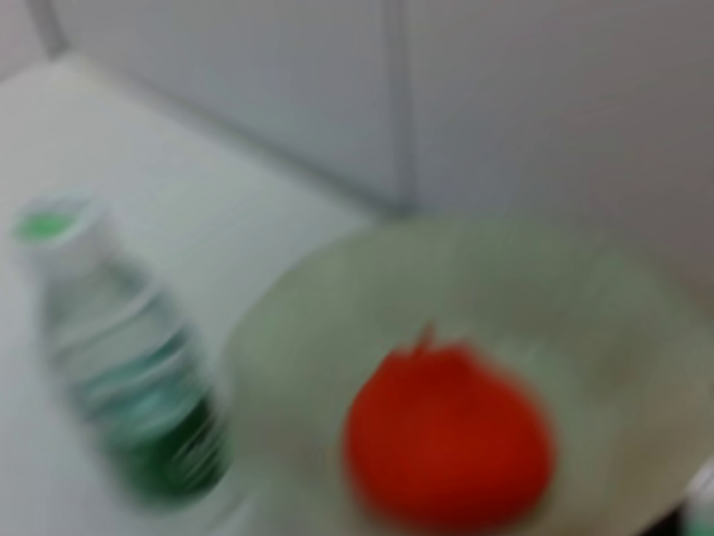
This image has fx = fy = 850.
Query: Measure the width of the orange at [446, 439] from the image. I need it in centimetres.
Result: Maybe 8.5 cm.
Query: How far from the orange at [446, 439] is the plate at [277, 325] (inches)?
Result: roughly 4.1 in
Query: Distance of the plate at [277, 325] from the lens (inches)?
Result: I'd estimate 16.1 in.
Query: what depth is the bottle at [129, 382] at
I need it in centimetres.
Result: It's about 34.0 cm away.
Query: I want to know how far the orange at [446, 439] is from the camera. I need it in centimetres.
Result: Roughly 34.7 cm from the viewpoint.
